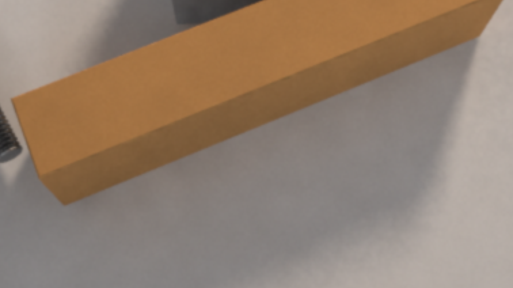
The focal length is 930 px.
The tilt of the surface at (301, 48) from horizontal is 0 degrees.
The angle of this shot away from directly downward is 15 degrees.
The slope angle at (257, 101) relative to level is 90 degrees.
